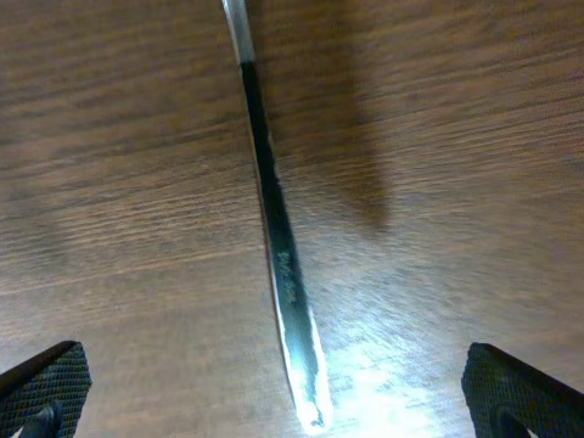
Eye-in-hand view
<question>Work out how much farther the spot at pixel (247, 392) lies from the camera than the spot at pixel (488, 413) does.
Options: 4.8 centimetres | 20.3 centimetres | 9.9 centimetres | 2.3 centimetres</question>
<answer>4.8 centimetres</answer>
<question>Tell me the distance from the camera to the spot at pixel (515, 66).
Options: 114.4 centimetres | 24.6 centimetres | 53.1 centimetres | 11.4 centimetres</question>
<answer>11.4 centimetres</answer>
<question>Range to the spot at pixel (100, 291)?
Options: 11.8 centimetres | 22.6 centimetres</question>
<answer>11.8 centimetres</answer>
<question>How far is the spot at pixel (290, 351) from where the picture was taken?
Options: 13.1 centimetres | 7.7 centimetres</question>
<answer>13.1 centimetres</answer>
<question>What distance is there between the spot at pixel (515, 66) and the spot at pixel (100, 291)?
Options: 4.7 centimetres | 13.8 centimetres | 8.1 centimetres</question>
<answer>13.8 centimetres</answer>
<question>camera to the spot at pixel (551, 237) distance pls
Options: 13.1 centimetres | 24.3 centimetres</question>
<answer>13.1 centimetres</answer>
